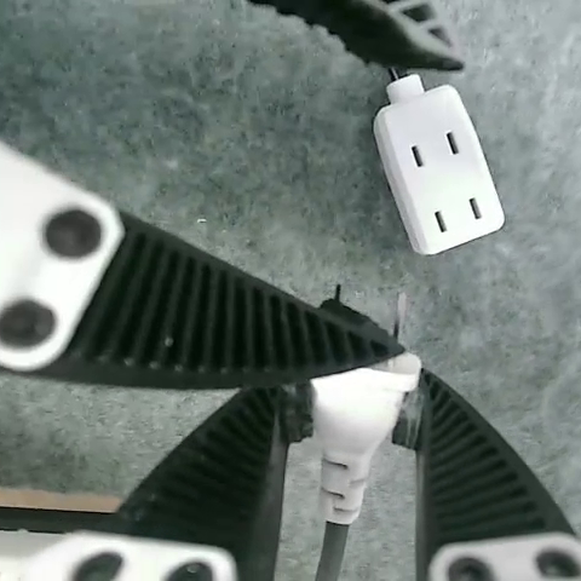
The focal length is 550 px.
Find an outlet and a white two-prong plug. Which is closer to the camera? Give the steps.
Outlet: at (438, 170), depth ≈ 18.4 cm
White two-prong plug: at (351, 412), depth ≈ 12.2 cm
Comparison: 12.2 < 18.4
Answer: white two-prong plug
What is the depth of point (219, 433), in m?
0.102
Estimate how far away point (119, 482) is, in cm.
21.1
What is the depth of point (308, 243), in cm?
20.3
